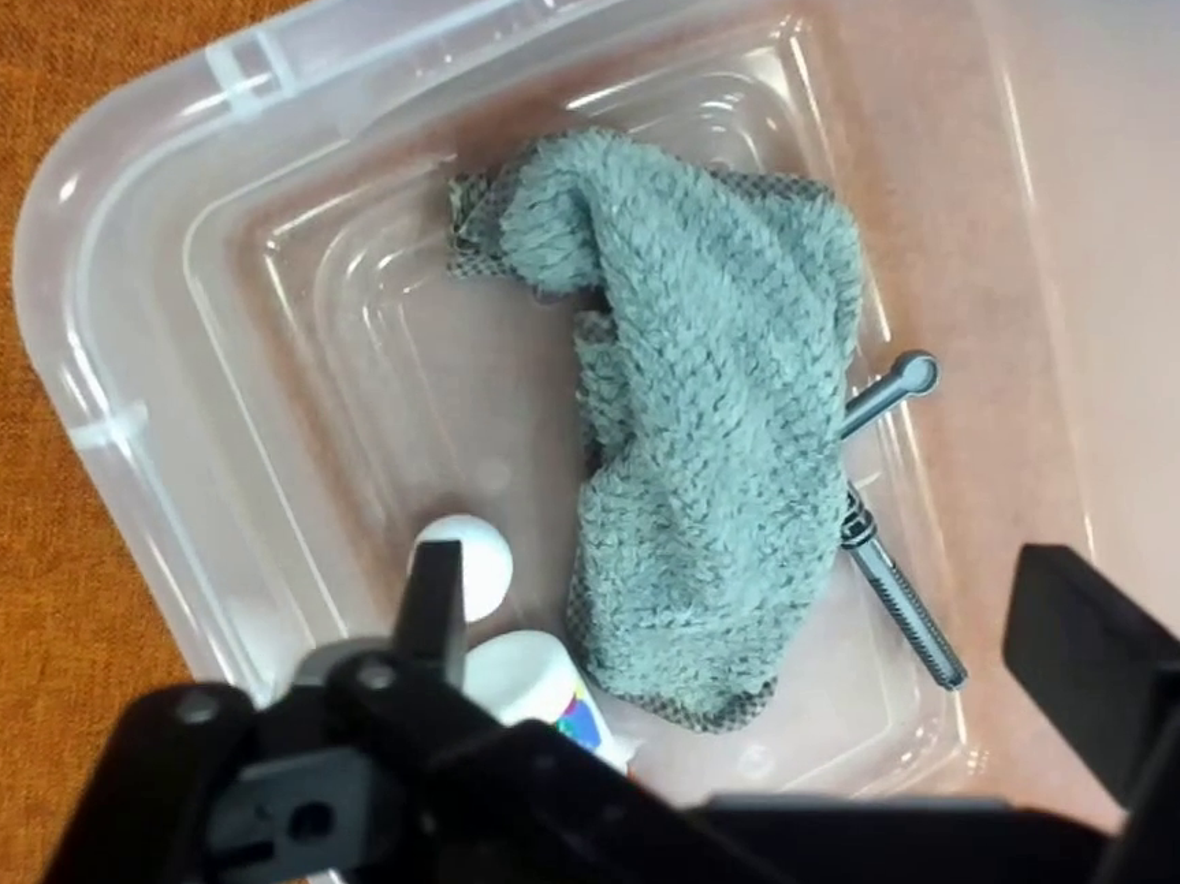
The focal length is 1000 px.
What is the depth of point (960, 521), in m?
0.401
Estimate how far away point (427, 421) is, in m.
0.345
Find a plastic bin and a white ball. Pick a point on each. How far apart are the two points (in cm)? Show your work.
Plastic bin: at (311, 392), depth: about 33.0 cm
White ball: at (486, 559), depth: about 34.9 cm
Offset in the image plane: about 8.0 cm
Depth offset = 34.9 - 33.0 = 1.9 cm
Distance = sqrt(offset in the image plane^2 + depth offset^2) = sqrt(8.0^2 + 1.9^2) = 8.2 cm
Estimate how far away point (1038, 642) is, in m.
0.151
